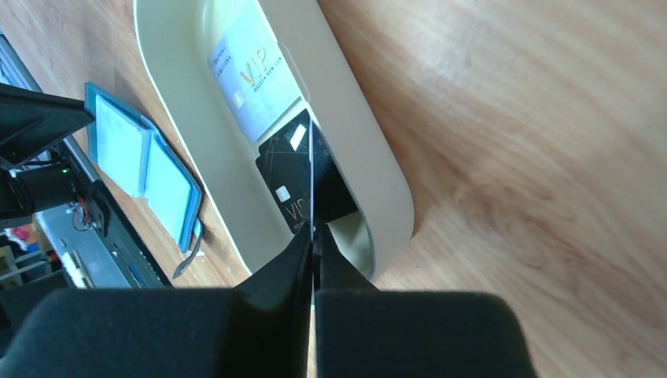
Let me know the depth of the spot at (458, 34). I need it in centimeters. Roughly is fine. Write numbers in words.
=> thirteen centimetres
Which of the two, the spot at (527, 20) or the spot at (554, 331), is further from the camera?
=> the spot at (554, 331)
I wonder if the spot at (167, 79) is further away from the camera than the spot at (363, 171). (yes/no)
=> yes
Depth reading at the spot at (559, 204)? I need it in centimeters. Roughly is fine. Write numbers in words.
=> twelve centimetres
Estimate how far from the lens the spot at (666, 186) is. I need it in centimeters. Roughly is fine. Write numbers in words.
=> ten centimetres
